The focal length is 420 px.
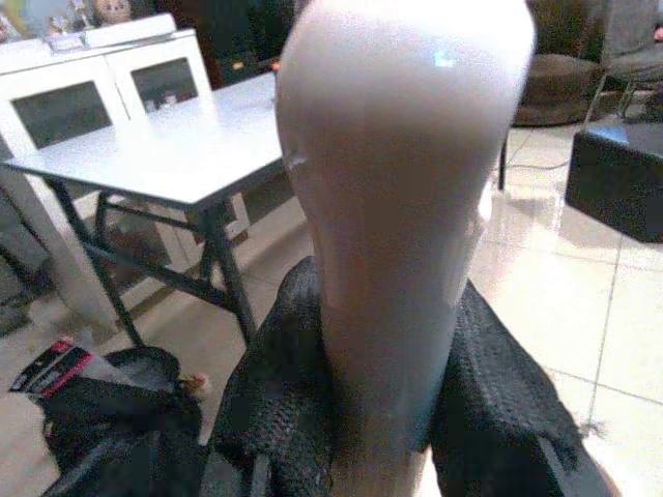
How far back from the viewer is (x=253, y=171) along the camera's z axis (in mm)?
607

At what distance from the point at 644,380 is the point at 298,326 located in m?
1.17

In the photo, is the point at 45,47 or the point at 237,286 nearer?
the point at 237,286

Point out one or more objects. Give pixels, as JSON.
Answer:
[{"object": "pale broom handle", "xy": [393, 207]}]

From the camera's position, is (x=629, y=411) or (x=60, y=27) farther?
(x=60, y=27)

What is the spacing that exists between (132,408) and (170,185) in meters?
0.51

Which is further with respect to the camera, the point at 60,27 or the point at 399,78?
the point at 60,27

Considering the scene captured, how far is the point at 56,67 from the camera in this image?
3.770 ft

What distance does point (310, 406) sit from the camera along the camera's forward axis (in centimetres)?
6.0

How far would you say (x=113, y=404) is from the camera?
2.767 ft

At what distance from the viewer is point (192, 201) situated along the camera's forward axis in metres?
0.54

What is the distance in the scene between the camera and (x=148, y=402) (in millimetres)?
866

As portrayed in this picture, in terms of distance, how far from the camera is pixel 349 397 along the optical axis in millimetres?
63

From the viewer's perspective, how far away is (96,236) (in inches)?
39.40

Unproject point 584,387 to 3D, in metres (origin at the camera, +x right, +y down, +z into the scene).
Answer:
(0.569, 0.311, 0.962)

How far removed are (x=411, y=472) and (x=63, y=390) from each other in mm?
1004

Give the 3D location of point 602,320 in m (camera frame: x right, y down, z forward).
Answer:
(0.708, 0.183, 1.117)
